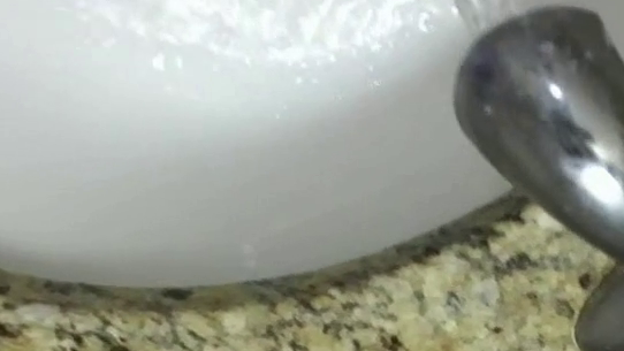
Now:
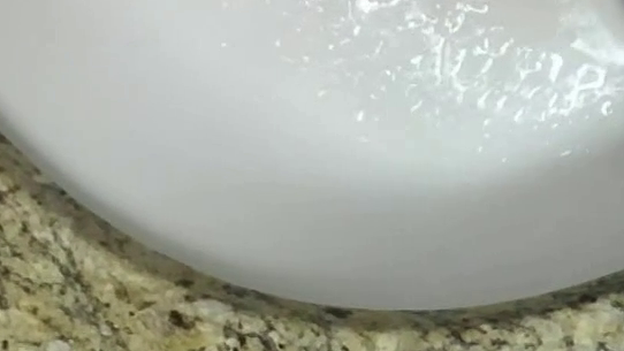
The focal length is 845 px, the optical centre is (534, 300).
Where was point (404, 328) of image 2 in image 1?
[250, 303]
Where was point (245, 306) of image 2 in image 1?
[74, 304]
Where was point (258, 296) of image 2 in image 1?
[85, 289]
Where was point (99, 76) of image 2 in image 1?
out of view
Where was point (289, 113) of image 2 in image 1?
[77, 91]
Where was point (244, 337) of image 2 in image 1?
[80, 337]
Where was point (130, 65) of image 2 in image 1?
out of view
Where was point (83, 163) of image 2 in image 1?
out of view
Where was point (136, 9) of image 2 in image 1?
out of view
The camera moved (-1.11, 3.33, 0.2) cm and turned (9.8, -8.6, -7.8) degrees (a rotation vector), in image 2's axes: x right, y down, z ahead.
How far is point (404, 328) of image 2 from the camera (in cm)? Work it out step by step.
Match in image 1: (250, 303)
Lens distortion: small
Corrected for the turn = (250, 303) rotated by (-9.8, 8.6, 7.8) degrees = (375, 417)
Shift in y = 417 − 328 = 89 px
Pixels from centre = 417 − 300 = 117 px
Depth = (focal length × move down − pixels from centre × move ahead) ÷ shift = (845 × 3.33 − 117 × 0.2) ÷ 89 = (2813.85 − 23.4) ÷ 89 = 2790.45 ÷ 89 = 31.4 cm
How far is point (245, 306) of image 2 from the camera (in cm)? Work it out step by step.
Match in image 1: (74, 304)
Lens distortion: small
Corrected for the turn = (74, 304) rotated by (-9.8, 8.6, 7.8) degrees = (218, 394)
Shift in y = 394 − 306 = 88 px
Pixels from centre = 394 − 300 = 94 px
Depth = (focal length × move down − pixels from centre × move ahead) ÷ shift = (845 × 3.33 − 94 × 0.2) ÷ 88 = (2813.85 − 18.8) ÷ 88 = 2795.05 ÷ 88 = 31.8 cm
